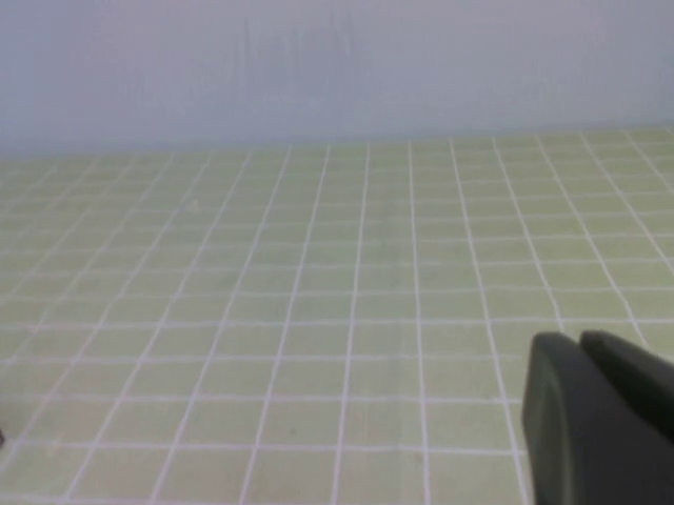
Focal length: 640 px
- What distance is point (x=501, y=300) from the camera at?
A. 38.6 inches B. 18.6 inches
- B
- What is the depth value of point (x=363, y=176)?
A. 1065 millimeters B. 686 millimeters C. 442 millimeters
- B
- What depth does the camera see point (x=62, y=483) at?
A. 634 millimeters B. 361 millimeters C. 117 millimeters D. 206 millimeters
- B
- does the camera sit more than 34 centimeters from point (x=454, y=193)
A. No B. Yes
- B
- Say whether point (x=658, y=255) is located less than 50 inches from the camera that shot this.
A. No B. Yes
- B
